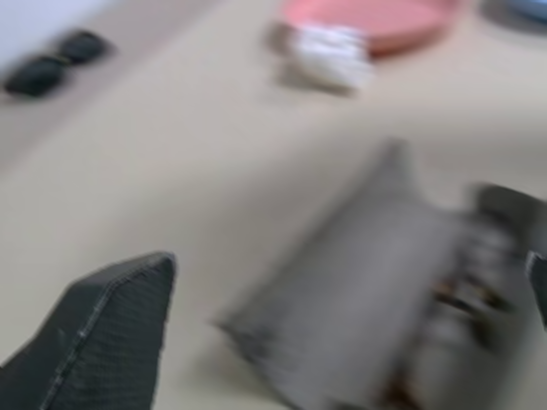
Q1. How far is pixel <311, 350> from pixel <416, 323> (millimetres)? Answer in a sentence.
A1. Measured point to point, pixel <311, 350> and pixel <416, 323> are 52 mm apart.

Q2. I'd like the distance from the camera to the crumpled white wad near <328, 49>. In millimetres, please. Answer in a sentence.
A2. Looking through the camera, the crumpled white wad near <328, 49> is about 432 mm away.

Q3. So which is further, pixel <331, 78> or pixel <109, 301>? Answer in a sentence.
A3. Given pixel <331, 78> and pixel <109, 301>, the farther one from the lens is pixel <331, 78>.

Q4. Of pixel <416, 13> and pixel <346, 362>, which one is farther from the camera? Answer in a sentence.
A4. Of the two, pixel <346, 362> and pixel <416, 13>, the farther is pixel <416, 13>.

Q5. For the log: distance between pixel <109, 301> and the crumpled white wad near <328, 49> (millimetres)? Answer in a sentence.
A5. Measured point to point, pixel <109, 301> and the crumpled white wad near <328, 49> are 392 mm apart.

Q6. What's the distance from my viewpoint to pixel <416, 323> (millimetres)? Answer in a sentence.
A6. Pixel <416, 323> appears at a camera distance of 238 mm.

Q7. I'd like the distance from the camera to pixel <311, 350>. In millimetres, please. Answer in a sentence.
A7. The picture puts pixel <311, 350> at a depth of 237 mm.

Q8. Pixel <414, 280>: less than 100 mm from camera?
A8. No

